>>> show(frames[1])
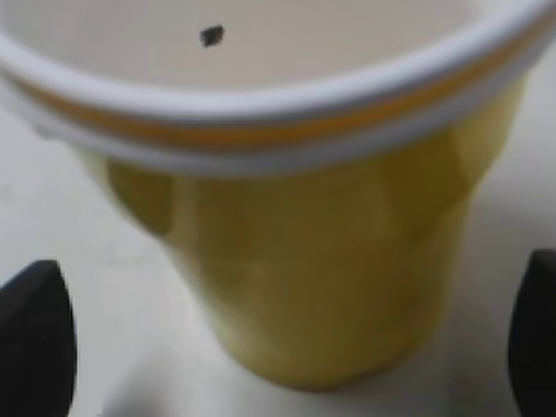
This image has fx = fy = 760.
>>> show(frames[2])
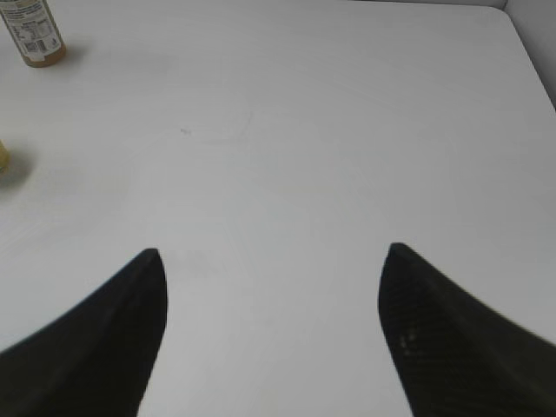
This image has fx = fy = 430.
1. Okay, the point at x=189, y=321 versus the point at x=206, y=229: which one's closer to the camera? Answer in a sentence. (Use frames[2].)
The point at x=189, y=321 is in front.
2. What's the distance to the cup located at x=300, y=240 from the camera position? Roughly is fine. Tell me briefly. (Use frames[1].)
About 0.08 m.
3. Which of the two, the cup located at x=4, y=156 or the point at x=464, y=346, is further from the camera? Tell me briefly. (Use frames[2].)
Probably the cup located at x=4, y=156.
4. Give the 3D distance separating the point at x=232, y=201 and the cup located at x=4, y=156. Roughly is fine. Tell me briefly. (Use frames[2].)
0.23 m
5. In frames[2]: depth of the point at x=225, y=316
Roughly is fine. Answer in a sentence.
Its depth is about 0.33 m.
